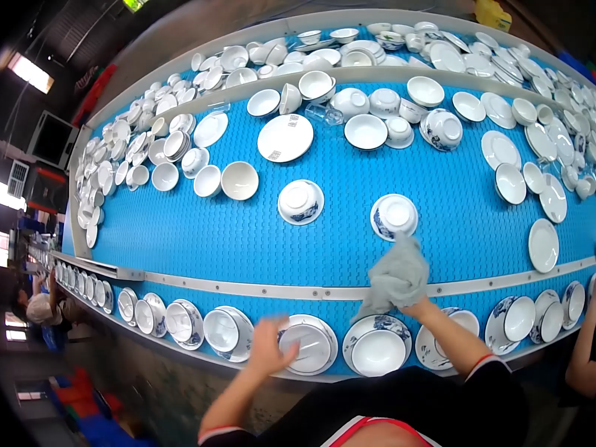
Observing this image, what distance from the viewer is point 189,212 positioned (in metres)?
0.675

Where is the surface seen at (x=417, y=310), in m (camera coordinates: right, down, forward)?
(0.199, 0.147, 0.329)

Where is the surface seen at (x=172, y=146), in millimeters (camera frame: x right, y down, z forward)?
(-435, -262, 677)

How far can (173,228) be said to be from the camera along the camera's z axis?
0.686 meters

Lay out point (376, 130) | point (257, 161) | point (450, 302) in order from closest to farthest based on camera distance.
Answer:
point (450, 302), point (376, 130), point (257, 161)

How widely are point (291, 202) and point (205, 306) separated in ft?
1.267

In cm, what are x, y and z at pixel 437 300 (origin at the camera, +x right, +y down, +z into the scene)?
(31.8, 17.8, 44.0)

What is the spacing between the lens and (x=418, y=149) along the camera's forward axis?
1.720 feet

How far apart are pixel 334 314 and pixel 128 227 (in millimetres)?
863

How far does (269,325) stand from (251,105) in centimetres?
61.7

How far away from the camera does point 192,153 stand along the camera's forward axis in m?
0.669

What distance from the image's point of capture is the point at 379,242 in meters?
0.505

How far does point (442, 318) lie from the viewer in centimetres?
31.7

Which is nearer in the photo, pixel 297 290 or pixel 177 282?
pixel 297 290

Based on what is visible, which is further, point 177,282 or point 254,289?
point 177,282

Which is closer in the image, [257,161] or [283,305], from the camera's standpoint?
[283,305]

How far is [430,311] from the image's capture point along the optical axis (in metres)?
0.327

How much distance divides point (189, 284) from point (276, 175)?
411 millimetres

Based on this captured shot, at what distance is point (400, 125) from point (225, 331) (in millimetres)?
682

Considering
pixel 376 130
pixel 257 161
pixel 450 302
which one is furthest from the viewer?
pixel 257 161

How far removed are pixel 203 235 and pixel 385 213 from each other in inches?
19.59

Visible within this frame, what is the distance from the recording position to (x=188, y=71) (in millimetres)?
942

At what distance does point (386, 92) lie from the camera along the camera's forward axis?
53.4 cm
